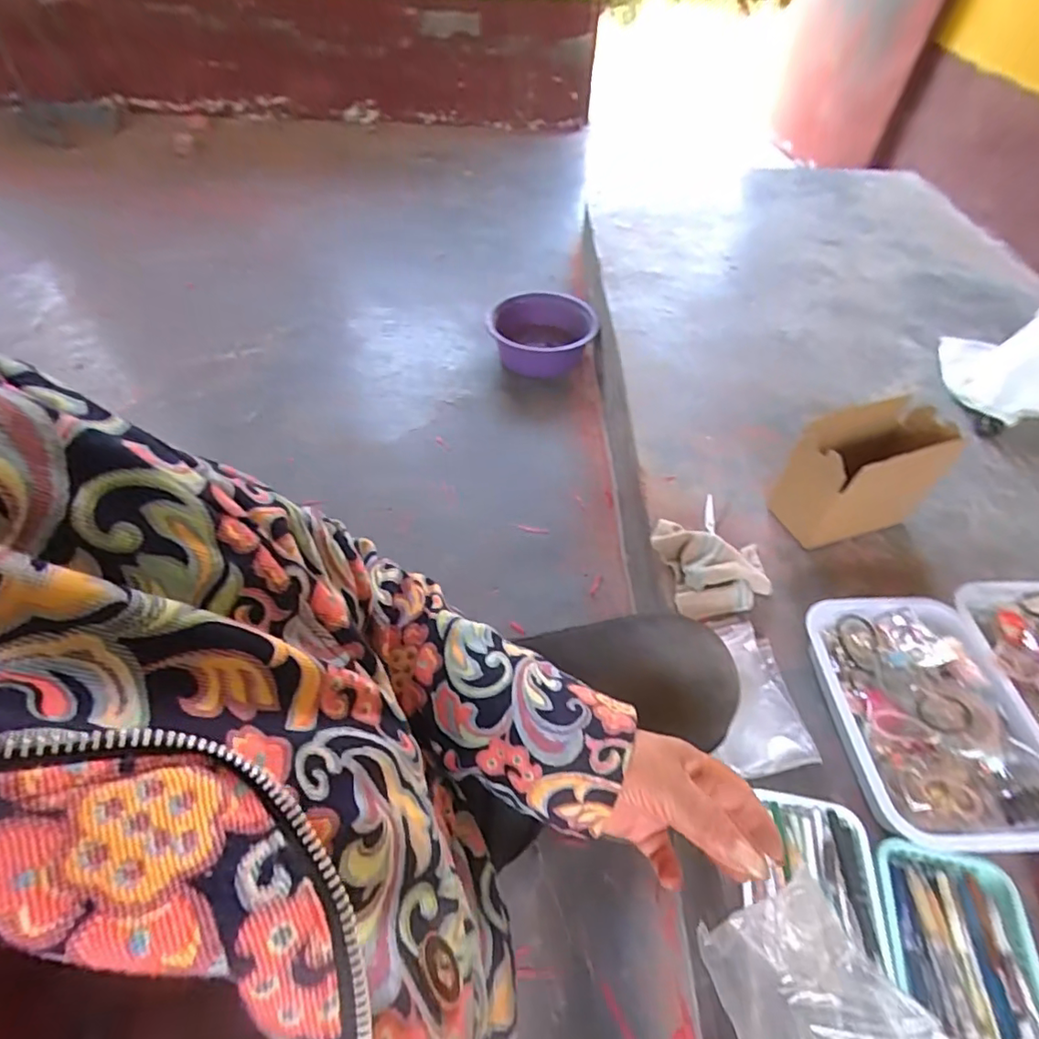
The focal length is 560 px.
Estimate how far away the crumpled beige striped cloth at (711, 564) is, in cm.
83.2
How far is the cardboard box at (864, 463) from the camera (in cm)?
83.5
